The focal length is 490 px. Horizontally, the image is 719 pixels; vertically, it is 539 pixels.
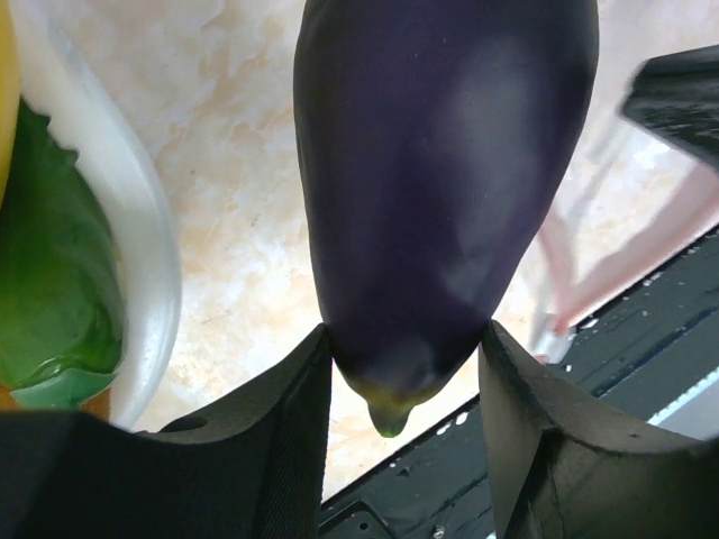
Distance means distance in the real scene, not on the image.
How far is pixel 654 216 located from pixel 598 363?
12.5 centimetres

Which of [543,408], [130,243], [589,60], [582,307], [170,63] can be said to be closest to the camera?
[543,408]

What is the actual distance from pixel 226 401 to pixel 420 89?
0.237 ft

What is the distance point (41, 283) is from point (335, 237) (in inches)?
2.93

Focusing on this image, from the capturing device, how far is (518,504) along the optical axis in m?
0.09

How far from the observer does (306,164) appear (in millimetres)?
119

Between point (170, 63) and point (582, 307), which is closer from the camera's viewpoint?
point (170, 63)

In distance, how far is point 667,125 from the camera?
0.377 ft

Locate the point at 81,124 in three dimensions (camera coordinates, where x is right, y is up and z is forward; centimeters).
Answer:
(-8.0, 4.2, 14.8)

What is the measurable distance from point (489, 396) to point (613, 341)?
12.19 inches

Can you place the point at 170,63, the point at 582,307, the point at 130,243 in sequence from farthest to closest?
the point at 582,307 → the point at 170,63 → the point at 130,243

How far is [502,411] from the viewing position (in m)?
0.10

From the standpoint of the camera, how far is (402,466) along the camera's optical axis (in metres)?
0.37

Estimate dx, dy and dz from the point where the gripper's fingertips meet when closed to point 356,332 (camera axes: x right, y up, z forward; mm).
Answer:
(-16, 3, -20)

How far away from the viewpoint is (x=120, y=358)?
5.21 inches

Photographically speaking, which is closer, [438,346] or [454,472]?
[438,346]

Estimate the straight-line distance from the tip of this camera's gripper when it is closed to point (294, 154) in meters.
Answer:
0.19

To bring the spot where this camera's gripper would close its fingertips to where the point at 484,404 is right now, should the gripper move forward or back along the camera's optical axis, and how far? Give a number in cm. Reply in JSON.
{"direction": "back", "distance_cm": 1.9}

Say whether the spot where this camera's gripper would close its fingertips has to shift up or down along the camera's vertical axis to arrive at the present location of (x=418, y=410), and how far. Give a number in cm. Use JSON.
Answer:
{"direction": "down", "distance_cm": 8.7}

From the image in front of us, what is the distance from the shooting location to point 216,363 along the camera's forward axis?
12.96 inches

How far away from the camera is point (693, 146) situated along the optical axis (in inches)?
4.59

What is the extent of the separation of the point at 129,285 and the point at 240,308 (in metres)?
0.16

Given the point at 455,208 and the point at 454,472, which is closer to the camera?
the point at 455,208

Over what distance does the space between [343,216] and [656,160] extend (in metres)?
0.33

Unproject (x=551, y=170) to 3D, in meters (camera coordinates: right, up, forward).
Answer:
(0.045, 0.024, 0.111)

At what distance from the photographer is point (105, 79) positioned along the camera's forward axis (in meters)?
0.28

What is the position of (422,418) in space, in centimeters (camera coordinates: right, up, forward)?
(4.9, -11.3, 36.6)
